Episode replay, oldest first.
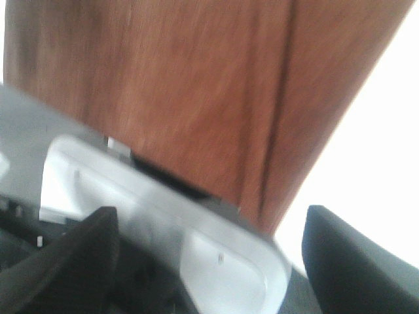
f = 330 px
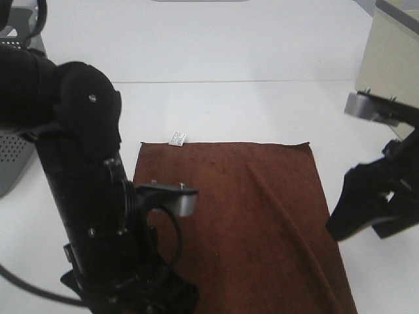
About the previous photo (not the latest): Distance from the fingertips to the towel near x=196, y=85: 0.097 meters.
